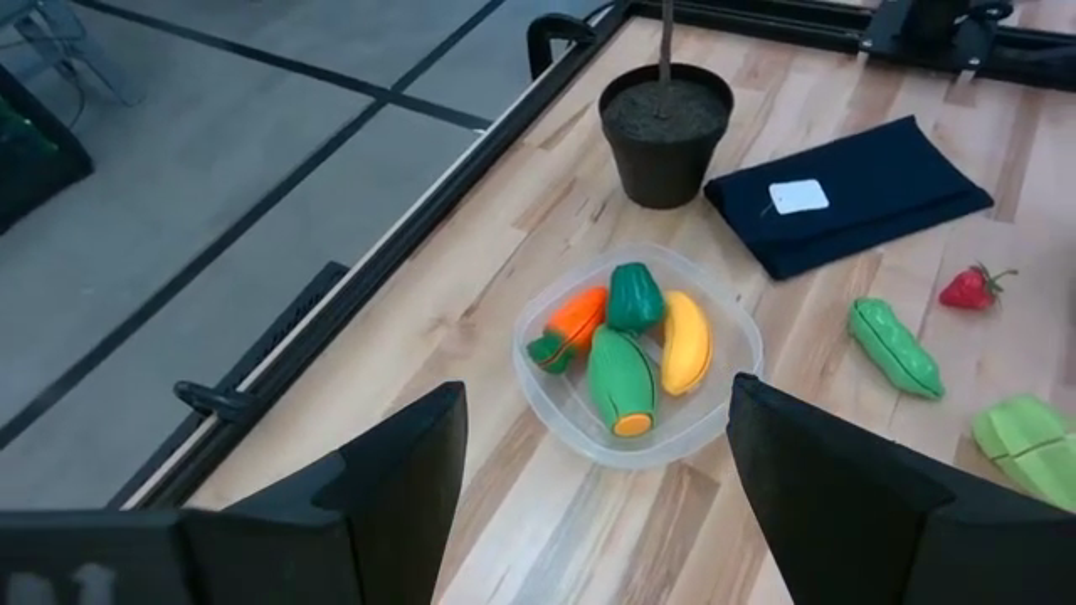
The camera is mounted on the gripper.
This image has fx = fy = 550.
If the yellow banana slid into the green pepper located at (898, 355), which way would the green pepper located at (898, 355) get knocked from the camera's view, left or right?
Right

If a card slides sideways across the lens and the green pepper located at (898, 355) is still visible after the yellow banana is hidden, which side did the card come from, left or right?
Left

